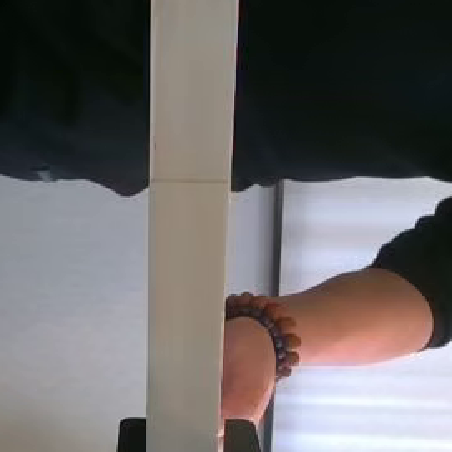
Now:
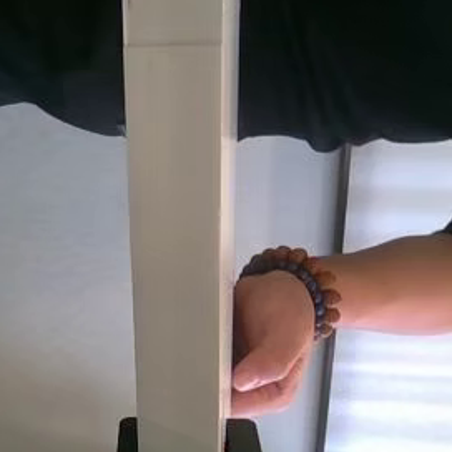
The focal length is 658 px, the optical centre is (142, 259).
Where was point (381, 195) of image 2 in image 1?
[312, 231]
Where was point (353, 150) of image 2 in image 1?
[284, 188]
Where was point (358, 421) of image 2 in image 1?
out of view
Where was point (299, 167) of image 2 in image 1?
[235, 204]
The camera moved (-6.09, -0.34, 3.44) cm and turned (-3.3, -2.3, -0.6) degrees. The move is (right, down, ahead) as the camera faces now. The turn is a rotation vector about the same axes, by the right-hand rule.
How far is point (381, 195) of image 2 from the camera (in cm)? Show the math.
Same point in image 1: (312, 231)
Lens distortion: small
Corrected for the turn = (312, 231) rotated by (3.3, 2.3, 0.6) degrees = (342, 194)
Parallax in x = 342 - 381 = -39 px
Pixels from centre = 342 - 142 = 200 px
Depth = (focal length * move right - pixels from centre * move ahead) / parallax = (658 * (-6.09) - 200 * 3.44) / (-39) = (-4007.22 - 688) / (-39) = -4695.22 / (-39) = 120.4 cm
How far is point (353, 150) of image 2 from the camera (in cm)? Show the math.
Same point in image 1: (284, 188)
Lens distortion: small
Corrected for the turn = (284, 188) rotated by (3.3, 2.3, 0.6) degrees = (314, 150)
Parallax in x = 314 - 353 = -39 px
Pixels from centre = 314 - 142 = 172 px
Depth = (focal length * move right - pixels from centre * move ahead) / parallax = (658 * (-6.09) - 172 * 3.44) / (-39) = (-4007.22 - 591.68) / (-39) = -4598.9 / (-39) = 117.9 cm
